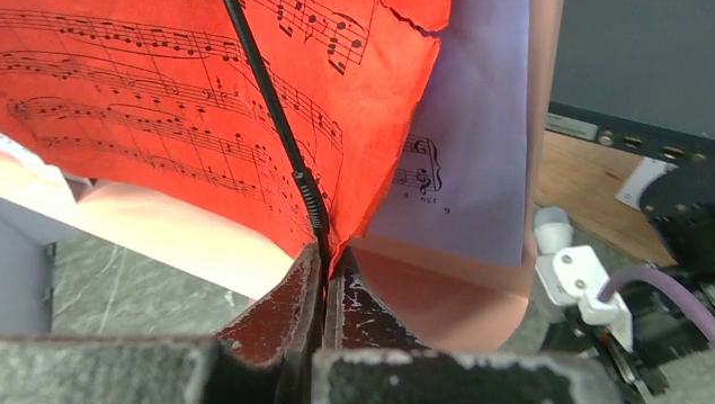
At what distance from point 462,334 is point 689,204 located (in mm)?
215

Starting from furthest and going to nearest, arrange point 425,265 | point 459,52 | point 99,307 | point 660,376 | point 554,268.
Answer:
point 99,307, point 660,376, point 554,268, point 425,265, point 459,52

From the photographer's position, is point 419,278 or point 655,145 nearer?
point 419,278

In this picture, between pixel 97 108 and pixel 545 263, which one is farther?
pixel 545 263

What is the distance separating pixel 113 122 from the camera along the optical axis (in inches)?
7.55

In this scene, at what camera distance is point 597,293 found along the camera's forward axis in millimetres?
313

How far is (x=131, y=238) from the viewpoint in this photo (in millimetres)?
233

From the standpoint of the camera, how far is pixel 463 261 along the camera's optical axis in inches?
6.66

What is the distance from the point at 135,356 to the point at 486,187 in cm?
12.0

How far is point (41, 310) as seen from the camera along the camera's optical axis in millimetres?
751

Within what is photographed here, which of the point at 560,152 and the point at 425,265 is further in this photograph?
the point at 560,152

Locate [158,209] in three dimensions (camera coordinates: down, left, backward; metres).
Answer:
(0.004, 0.095, -0.231)

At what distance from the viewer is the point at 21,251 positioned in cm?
75.8

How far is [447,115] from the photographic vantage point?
0.415 ft

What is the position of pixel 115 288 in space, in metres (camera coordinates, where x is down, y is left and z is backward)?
(0.133, 0.372, -0.740)

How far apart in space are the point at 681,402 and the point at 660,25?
410 mm

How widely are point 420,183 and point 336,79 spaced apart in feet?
0.145

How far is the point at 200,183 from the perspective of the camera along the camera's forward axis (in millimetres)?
201

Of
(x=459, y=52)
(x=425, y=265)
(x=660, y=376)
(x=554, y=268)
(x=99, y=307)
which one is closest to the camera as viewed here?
(x=459, y=52)

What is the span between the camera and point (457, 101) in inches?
4.82

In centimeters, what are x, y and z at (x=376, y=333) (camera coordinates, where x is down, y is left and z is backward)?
(2.2, -0.3, -8.1)

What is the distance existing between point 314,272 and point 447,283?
0.079 m

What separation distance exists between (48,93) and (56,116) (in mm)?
11
